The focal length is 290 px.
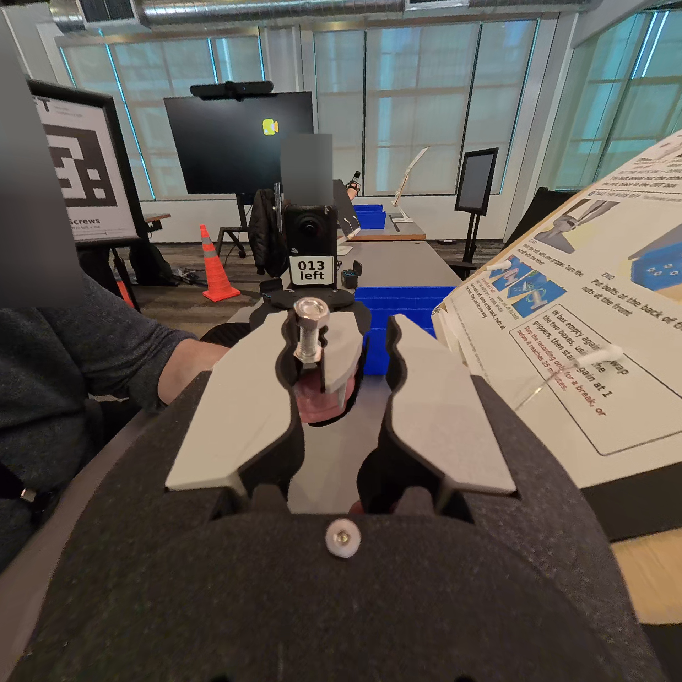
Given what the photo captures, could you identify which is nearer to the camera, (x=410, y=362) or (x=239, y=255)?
(x=410, y=362)

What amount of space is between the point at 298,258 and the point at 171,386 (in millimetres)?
278

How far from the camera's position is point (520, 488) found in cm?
6.1

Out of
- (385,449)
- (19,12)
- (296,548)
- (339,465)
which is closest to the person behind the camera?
(296,548)

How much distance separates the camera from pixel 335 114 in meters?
4.257

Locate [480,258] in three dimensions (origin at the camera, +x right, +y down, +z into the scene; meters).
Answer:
(1.963, -1.166, 4.038)

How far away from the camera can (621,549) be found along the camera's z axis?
0.360 feet

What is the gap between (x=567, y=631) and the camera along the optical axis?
1.57 inches

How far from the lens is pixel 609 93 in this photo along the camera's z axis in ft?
12.287

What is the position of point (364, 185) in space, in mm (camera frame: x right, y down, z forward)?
(389, -2568, 4718)

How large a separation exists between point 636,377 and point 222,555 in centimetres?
19.7

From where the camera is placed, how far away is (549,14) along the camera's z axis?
3491 mm

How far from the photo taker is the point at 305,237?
0.240 m

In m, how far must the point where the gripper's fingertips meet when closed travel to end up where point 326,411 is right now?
0.128

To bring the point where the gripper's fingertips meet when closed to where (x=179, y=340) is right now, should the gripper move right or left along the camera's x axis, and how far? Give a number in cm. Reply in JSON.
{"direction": "left", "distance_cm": 24.1}

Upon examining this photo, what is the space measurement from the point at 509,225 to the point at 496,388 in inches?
222.69

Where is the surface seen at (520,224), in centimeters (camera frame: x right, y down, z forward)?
(84.5, -54.9, 134.7)

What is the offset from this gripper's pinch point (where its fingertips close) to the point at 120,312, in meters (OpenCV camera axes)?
(-0.292, -0.027, 0.236)

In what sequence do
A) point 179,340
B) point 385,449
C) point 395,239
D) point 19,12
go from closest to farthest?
point 385,449, point 179,340, point 395,239, point 19,12

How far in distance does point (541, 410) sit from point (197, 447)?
0.184 m

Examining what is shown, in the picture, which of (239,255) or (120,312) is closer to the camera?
(120,312)

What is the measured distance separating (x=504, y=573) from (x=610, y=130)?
607.5 cm

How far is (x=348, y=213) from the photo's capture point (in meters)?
1.601

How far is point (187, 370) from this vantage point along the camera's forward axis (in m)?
0.395

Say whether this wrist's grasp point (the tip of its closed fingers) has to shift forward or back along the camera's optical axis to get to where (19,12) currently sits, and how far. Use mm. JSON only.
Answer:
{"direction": "forward", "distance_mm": 3292}

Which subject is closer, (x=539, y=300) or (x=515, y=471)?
(x=515, y=471)

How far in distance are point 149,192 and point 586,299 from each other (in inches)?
244.21
